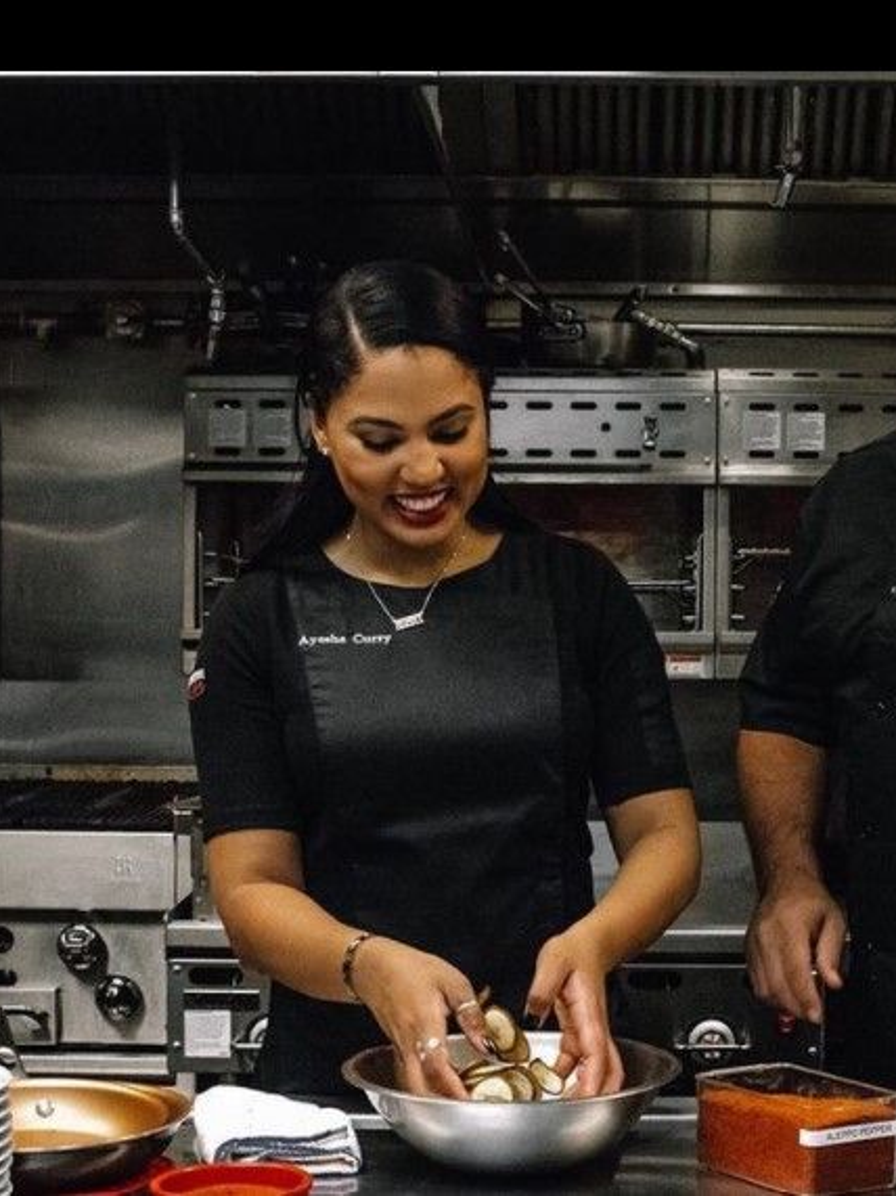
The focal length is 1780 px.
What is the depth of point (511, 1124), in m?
1.524
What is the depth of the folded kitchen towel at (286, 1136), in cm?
158.2
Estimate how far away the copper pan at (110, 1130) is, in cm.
160.0
